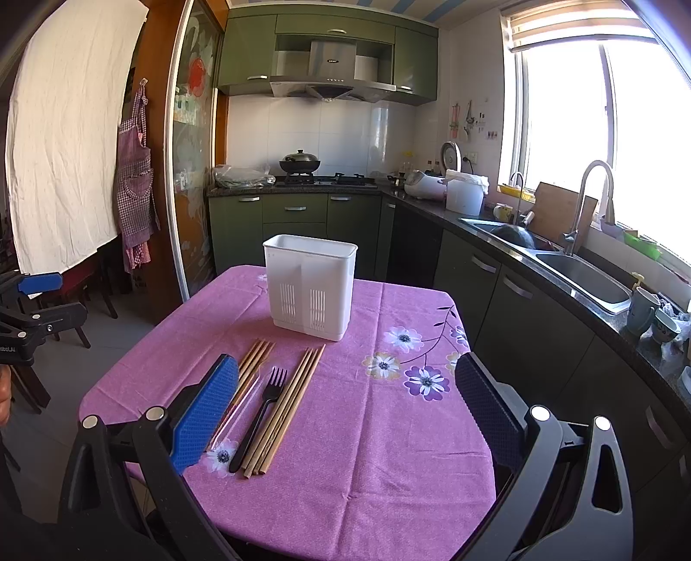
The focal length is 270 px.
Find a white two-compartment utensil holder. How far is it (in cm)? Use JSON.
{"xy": [308, 271], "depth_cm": 39.7}
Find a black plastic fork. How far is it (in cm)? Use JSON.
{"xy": [277, 380], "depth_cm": 35.7}
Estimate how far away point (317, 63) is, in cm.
152.0
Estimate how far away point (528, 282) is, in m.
0.623
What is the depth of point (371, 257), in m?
2.087
